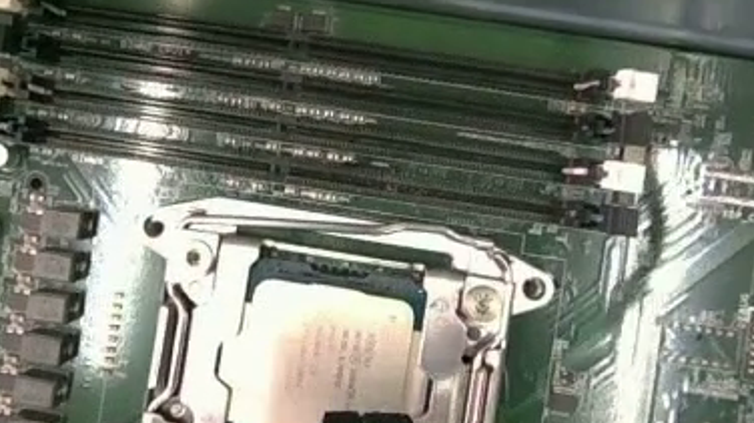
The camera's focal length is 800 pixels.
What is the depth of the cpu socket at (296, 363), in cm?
19.4
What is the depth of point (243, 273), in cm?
19.3
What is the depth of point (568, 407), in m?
0.194
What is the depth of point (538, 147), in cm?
19.5
